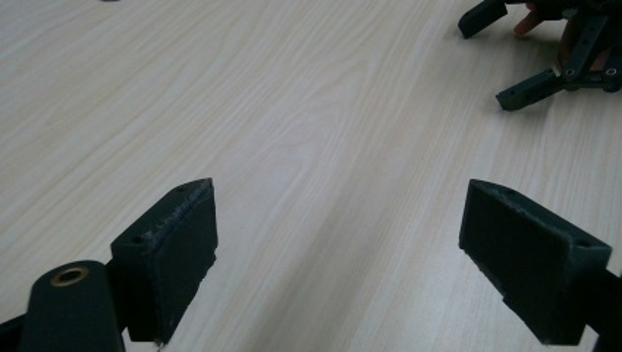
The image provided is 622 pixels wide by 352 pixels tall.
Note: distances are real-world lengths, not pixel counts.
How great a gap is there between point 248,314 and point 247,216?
0.201 ft

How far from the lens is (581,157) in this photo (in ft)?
0.810

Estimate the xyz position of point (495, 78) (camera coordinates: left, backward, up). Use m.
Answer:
(-0.170, -0.289, 0.089)

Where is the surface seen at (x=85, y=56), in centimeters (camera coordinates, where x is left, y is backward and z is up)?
(20.3, -28.5, 10.8)

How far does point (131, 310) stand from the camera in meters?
0.065

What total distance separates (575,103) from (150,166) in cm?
35.5

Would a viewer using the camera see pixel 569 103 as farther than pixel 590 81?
Yes

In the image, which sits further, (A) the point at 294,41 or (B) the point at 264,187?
(A) the point at 294,41

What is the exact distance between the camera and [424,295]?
191 mm

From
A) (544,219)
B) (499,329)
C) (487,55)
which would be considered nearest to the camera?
(544,219)

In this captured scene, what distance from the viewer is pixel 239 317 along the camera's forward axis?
0.182 meters

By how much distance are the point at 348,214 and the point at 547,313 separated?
15.0 centimetres

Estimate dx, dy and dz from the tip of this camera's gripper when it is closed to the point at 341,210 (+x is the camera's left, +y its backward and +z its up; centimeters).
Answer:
(-1.1, -10.5, -1.7)

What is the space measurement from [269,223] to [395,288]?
0.089 meters

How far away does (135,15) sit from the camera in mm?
317

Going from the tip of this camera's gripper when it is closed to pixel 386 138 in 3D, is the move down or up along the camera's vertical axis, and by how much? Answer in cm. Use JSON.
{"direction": "up", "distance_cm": 3.5}

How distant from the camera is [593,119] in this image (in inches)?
10.51

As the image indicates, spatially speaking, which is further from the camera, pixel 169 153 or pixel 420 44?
pixel 420 44

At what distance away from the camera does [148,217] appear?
0.233 feet

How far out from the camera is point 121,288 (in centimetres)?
6.4

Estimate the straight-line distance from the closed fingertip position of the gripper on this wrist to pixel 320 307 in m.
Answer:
0.102

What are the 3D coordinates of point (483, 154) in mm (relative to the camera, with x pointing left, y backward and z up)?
(-135, -246, 16)

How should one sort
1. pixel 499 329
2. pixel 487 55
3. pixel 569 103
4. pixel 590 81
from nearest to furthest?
pixel 499 329
pixel 590 81
pixel 569 103
pixel 487 55

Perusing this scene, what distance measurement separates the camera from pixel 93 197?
21.6 centimetres

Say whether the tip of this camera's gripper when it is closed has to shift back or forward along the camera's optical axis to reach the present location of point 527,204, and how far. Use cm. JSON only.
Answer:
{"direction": "back", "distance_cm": 3.5}

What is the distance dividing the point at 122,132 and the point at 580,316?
275 millimetres

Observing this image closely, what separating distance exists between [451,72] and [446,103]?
0.040m
